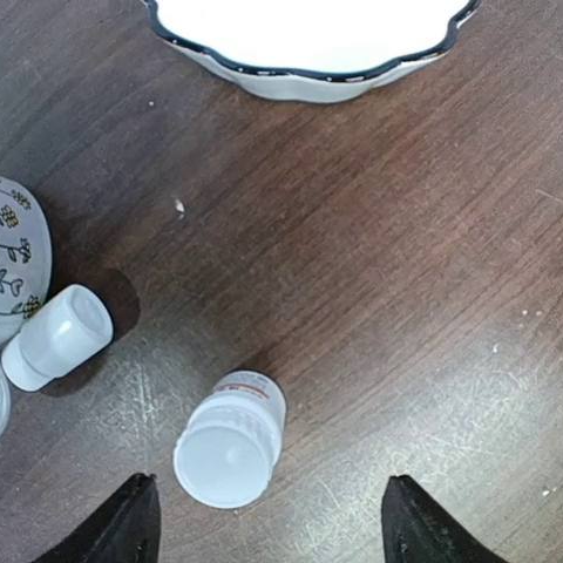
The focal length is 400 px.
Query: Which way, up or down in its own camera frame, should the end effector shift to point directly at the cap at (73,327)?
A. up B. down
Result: A. up
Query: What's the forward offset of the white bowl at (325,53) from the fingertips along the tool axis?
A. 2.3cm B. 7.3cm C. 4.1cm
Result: B. 7.3cm
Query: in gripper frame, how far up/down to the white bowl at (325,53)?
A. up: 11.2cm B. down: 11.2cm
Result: A. up: 11.2cm
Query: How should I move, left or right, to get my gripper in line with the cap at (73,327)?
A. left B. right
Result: A. left
